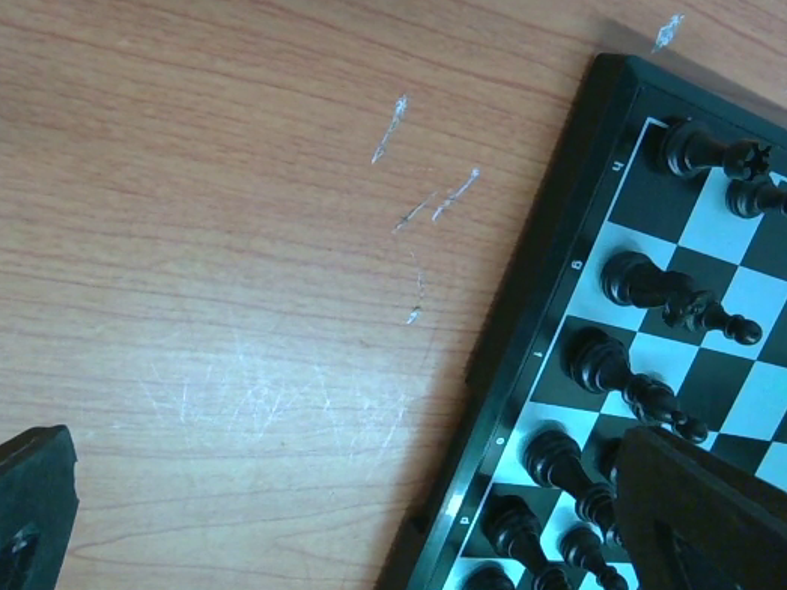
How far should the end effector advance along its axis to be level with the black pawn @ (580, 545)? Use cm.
8 centimetres
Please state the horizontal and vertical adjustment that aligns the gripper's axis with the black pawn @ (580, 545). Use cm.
right 9 centimetres / down 12 centimetres
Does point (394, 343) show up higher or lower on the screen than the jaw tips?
higher
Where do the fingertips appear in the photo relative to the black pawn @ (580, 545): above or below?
above
